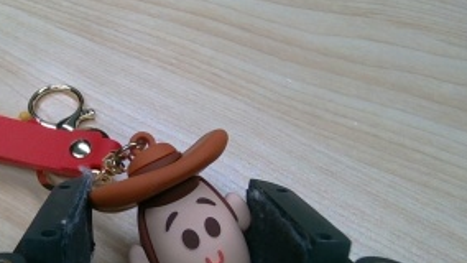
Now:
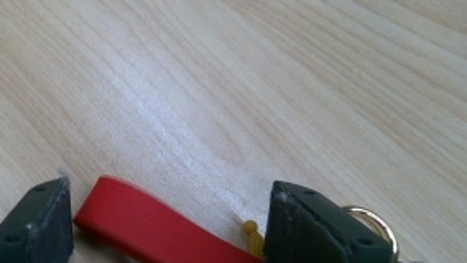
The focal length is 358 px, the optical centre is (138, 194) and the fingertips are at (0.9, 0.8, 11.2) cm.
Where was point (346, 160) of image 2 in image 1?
[50, 60]
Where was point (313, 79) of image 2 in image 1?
[24, 16]
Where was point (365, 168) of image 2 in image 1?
[65, 61]
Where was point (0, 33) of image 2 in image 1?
out of view
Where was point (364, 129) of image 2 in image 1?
[64, 37]
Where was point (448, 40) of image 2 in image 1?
out of view
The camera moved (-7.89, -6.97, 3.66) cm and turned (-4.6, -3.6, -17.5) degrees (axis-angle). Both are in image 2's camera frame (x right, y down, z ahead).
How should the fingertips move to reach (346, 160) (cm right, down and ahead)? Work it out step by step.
In image 1: (50, 60)
Lens distortion: small
Without the rotation = (50, 60) rotated by (4.6, 3.6, 17.5) degrees = (120, 10)
Parallax in x = 120 − 346 = -226 px
Pixels from centre = 120 − 138 = -18 px
Depth = (focal length × move right − pixels from centre × move ahead) / parallax = (358 × (-7.89) − (-18) × 3.66) / (-226) = (-2824.62 − (-65.88)) / (-226) = -2758.74 / (-226) = 12.2 cm
Right of the camera = (x − centre x) × depth / focal length = (346 − 138) × 12.2 / 358 = 7.1 cm
Down from the camera = (y − centre y) × depth / focal length = (160 − 194) × 12.2 / 358 = -1.2 cm
From the fingertips = (right, down, depth) − fingertips = (7.1, -1.2, 12.2) − (0.9, 0.8, 11.2) = (6.2, -2.0, 1.0) cm
Between the fingers? no
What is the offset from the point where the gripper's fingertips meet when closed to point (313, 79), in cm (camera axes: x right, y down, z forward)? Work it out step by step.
In image 1: (24, 16)
Lens distortion: small
Without the rotation = (24, 16) rotated by (4.6, 3.6, 17.5) degrees = (108, -42)
Parallax in x = 108 − 313 = -205 px
Pixels from centre = 108 − 138 = -30 px
Depth = (focal length × move right − pixels from centre × move ahead) / parallax = (358 × (-7.89) − (-30) × 3.66) / (-205) = (-2824.62 − (-109.8)) / (-205) = -2714.82 / (-205) = 13.2 cm
Right of the camera = (x − centre x) × depth / focal length = (313 − 138) × 13.2 / 358 = 6.5 cm
Down from the camera = (y − centre y) × depth / focal length = (79 − 194) × 13.2 / 358 = -4.2 cm
From the fingertips = (right, down, depth) − fingertips = (6.5, -4.2, 13.2) − (0.9, 0.8, 11.2) = (5.6, -5.0, 2.0) cm
Between the fingers? no
